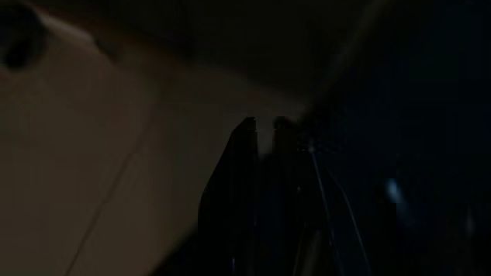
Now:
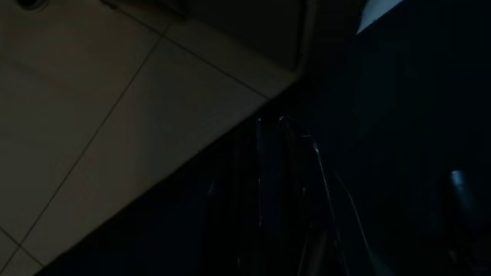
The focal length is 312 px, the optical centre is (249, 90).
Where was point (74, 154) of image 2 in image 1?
[92, 234]
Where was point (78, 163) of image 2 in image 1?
[98, 243]
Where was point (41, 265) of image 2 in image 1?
out of view
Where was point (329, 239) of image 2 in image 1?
on the gripper
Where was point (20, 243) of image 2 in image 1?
out of view
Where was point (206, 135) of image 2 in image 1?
hidden
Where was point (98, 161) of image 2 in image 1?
[122, 237]
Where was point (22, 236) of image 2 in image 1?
out of view
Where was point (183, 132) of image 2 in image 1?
hidden
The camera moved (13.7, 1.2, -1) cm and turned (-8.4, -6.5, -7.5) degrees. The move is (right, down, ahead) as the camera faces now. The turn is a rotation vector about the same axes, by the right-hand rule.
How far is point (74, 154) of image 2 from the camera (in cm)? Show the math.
In image 1: (92, 234)
Lens distortion: small
Corrected for the turn = (92, 234) rotated by (8.4, 6.5, 7.5) degrees = (128, 159)
Disparity in x = 128 - 74 = 54 px
Pixels from centre = 128 - 249 = -121 px
Depth = (focal length * move right - pixels from centre * move ahead) / disparity = (312 * 13.7 - (-121) * (-1)) / 54 = (4274.4 - 121) / 54 = 4153.4 / 54 = 76.9 cm
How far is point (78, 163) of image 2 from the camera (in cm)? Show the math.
In image 1: (98, 243)
Lens distortion: small
Corrected for the turn = (98, 243) rotated by (8.4, 6.5, 7.5) degrees = (132, 168)
Disparity in x = 132 - 78 = 54 px
Pixels from centre = 132 - 249 = -117 px
Depth = (focal length * move right - pixels from centre * move ahead) / disparity = (312 * 13.7 - (-117) * (-1)) / 54 = (4274.4 - 117) / 54 = 4157.4 / 54 = 77.0 cm
